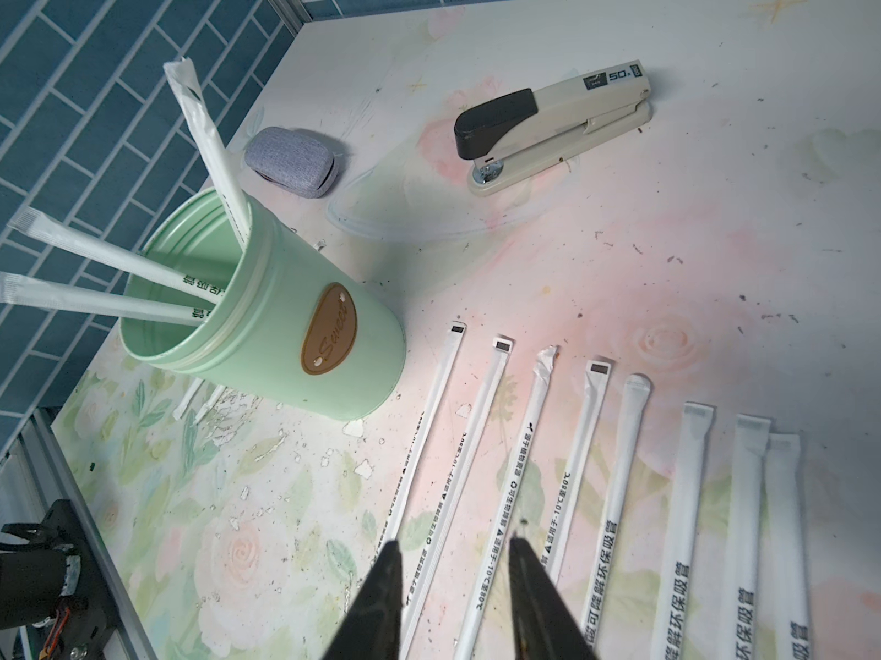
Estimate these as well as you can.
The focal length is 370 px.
Sweeping the stapler at (518, 133) away from the brown oval label at (331, 328) means moving it which way in the image, left or right?
[A] right
[B] left

A

After turning the image 90 degrees clockwise, is the brown oval label at (331, 328) below or above the stapler at (518, 133)?
[A] below
[B] above

B

Turn the image a quarter turn anticlockwise: which of the stapler at (518, 133) or the brown oval label at (331, 328) is then nearer the right-hand edge?
[A] the brown oval label
[B] the stapler

A

